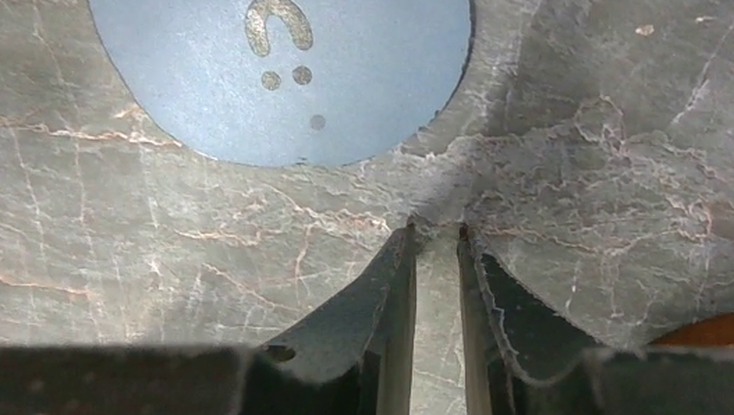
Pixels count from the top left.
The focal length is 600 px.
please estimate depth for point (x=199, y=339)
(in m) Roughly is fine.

Approx. 0.18 meters.

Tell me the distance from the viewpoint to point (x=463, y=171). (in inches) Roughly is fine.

Approx. 6 inches.

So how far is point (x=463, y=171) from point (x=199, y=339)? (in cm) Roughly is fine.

Approx. 9 centimeters.

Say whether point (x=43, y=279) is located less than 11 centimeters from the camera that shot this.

No.

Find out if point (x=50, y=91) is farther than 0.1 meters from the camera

Yes.

